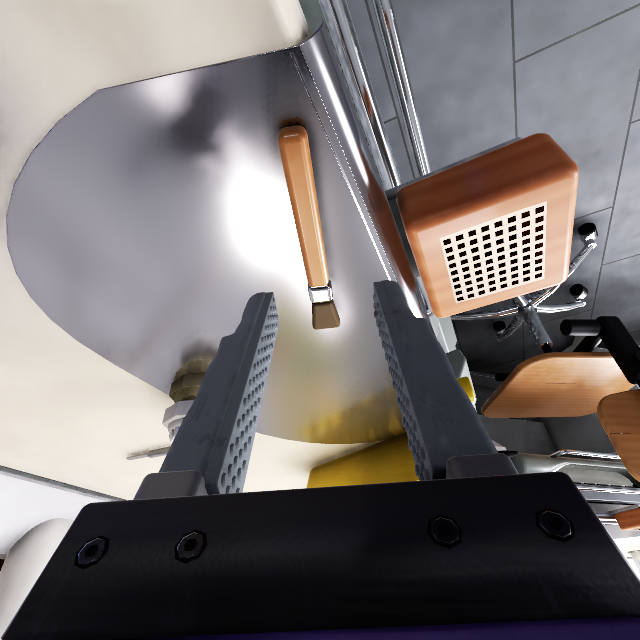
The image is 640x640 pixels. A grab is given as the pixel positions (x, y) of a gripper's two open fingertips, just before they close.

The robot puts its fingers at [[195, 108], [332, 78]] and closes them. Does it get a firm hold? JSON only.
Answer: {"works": false, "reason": "misses"}

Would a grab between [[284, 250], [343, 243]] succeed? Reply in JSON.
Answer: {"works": true}

